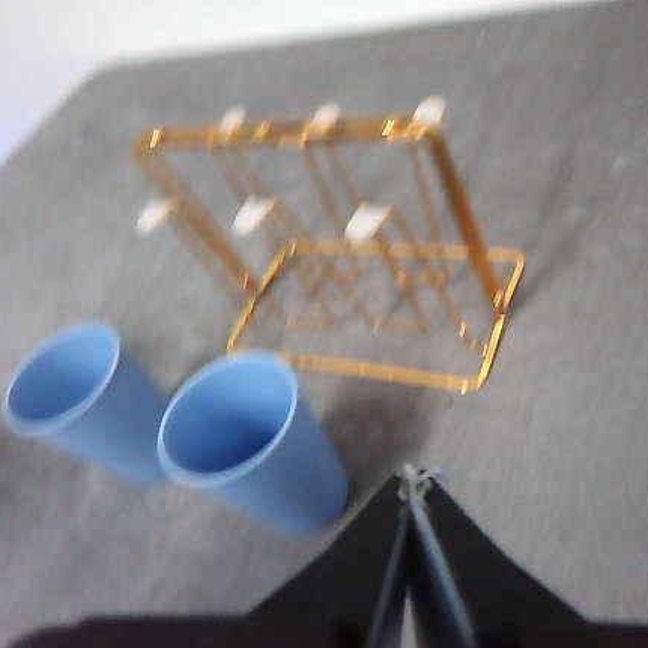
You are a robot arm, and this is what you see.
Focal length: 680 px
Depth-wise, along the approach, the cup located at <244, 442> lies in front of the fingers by 10 inches.
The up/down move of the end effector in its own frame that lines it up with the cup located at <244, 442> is 5 inches down.
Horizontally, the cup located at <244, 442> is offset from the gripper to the left.
